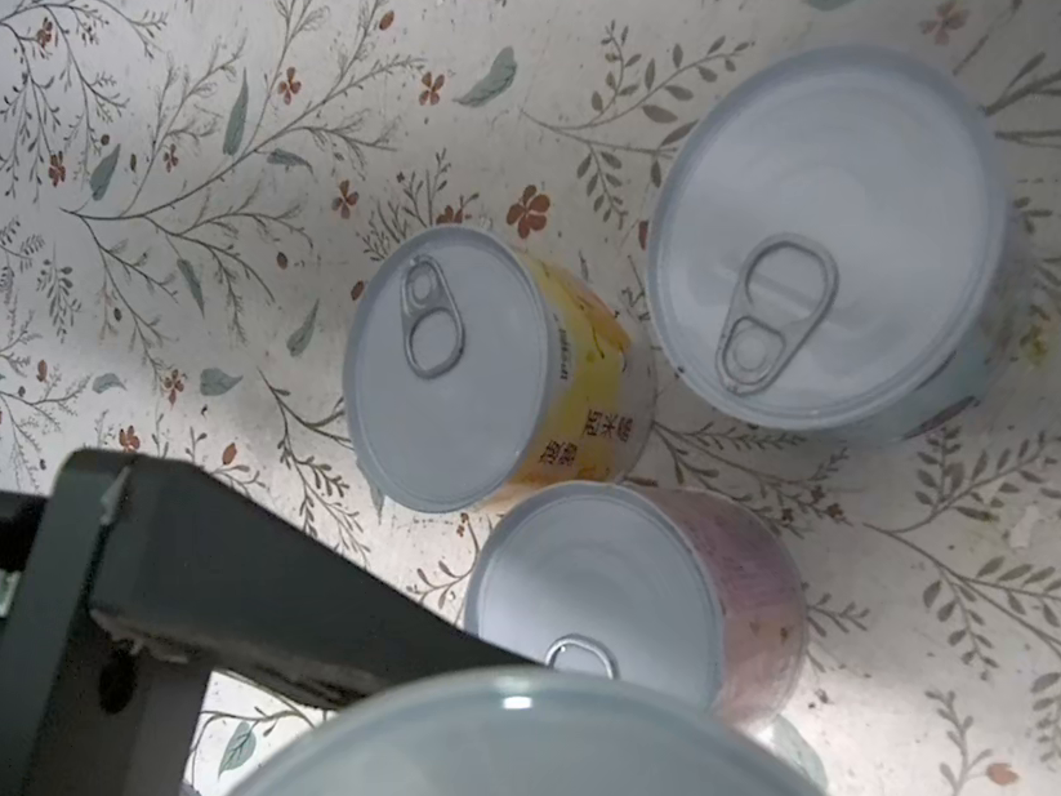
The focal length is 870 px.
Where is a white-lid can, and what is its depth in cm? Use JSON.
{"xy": [498, 376], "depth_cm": 23.3}
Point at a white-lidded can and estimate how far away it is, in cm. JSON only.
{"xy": [842, 268], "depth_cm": 18.1}
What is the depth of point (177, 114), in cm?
41.8
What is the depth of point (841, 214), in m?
0.181
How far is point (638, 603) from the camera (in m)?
0.208
